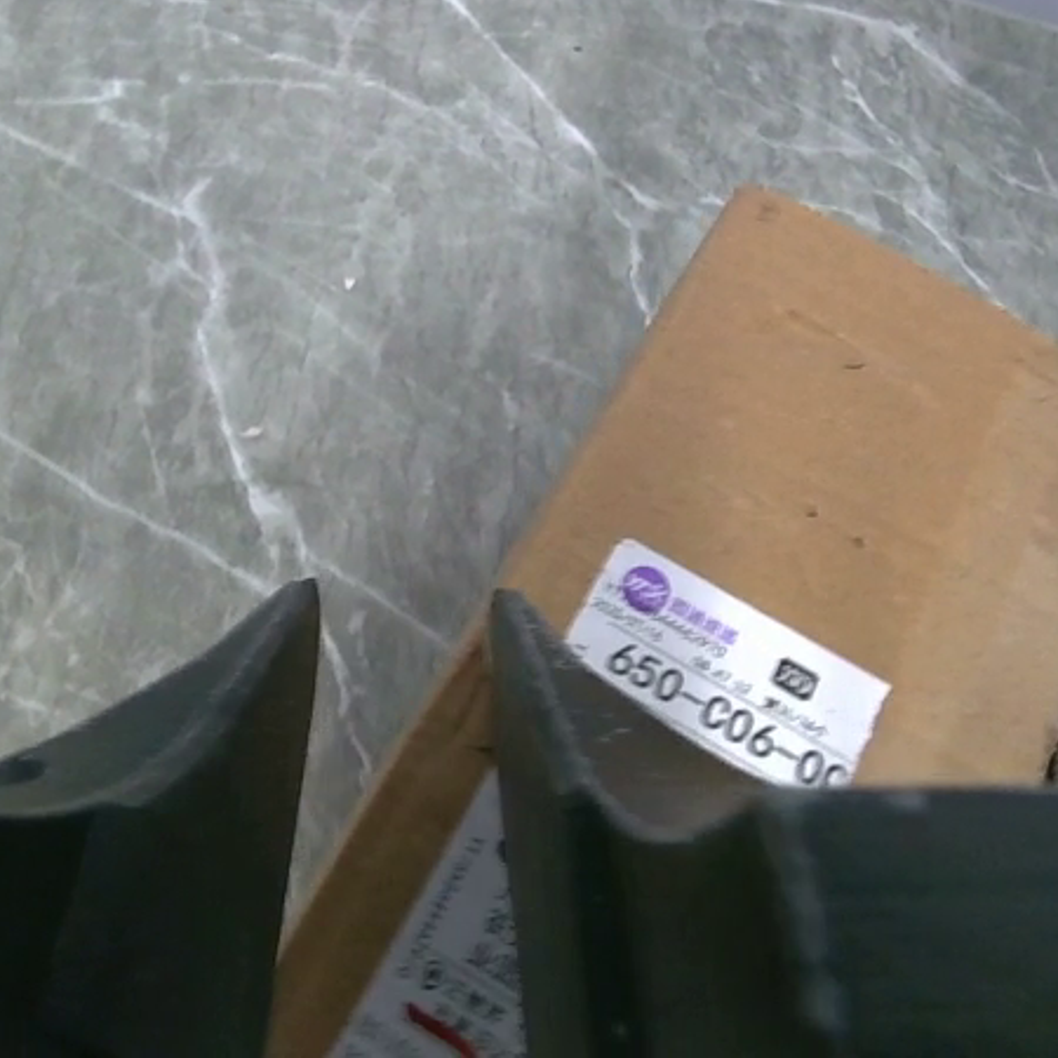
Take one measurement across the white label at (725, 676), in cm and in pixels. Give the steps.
Physical size ≈ 5.1 cm
Endpoints: (585, 597), (859, 753)
Apparent size = √((859 − 585)² + (753 − 597)²) = 315 px
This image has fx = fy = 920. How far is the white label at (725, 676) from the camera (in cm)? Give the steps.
Depth = focal length × physical size ÷ apparent size = 920 × 5.1 ÷ 315 = 14.9 cm
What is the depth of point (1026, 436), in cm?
17.0
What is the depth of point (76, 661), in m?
0.323
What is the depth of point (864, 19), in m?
0.461
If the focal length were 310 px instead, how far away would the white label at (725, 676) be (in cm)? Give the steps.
Depth = focal length × physical size ÷ apparent size = 310 × 5.1 ÷ 315 = 5.0 cm
